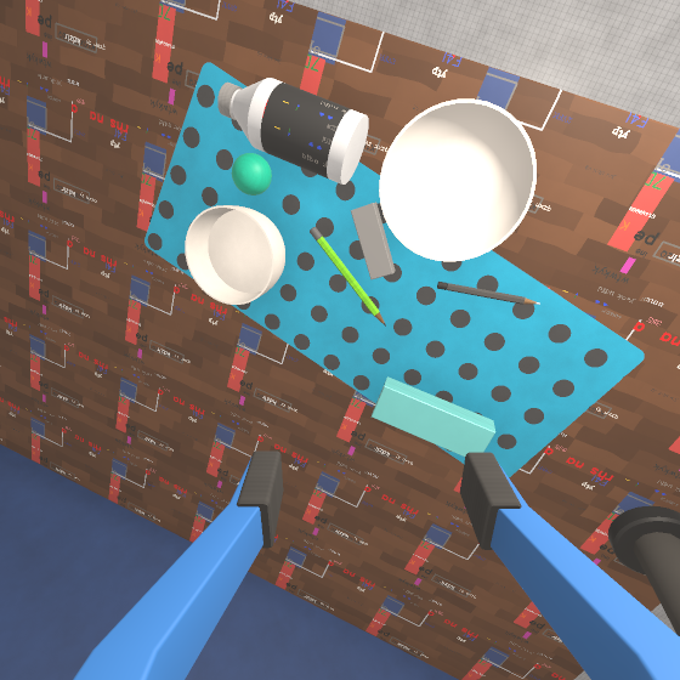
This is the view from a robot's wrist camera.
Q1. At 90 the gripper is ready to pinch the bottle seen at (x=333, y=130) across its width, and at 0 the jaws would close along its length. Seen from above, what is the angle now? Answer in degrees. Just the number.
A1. 21

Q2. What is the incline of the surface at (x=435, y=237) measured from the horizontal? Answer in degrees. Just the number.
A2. 40

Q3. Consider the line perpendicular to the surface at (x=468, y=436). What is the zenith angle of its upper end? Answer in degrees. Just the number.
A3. 0

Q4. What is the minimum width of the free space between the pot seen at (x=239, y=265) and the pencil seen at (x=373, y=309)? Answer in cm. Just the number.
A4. 3.5

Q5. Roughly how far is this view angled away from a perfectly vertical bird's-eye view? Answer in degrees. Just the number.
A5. 25

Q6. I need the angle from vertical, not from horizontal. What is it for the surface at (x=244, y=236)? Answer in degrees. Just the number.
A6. 90

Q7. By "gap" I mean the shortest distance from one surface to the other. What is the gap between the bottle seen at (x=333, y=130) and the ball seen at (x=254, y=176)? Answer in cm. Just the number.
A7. 0.7

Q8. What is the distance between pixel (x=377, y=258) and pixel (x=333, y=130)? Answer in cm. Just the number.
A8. 13.1

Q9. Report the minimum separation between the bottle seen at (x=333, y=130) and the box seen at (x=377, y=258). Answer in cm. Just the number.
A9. 2.7

